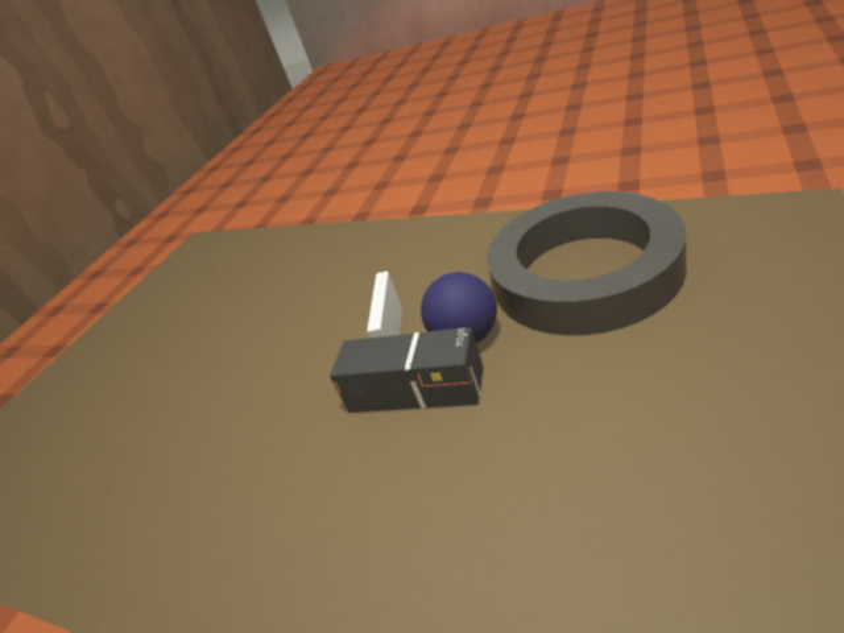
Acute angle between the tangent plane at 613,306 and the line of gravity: 0°
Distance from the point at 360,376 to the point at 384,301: 59 mm
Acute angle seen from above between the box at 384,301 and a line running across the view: 88°
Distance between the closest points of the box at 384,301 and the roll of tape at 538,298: 61 mm
